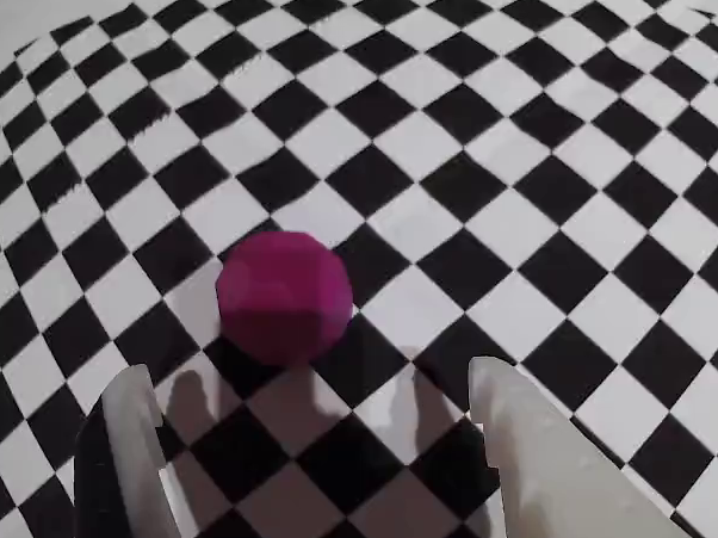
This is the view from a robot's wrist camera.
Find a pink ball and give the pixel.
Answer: 284,296
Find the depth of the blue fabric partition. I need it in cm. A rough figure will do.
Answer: I can't find the blue fabric partition in this picture.
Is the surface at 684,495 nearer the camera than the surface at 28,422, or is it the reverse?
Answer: The surface at 684,495.
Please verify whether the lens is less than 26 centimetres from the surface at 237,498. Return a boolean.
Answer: True
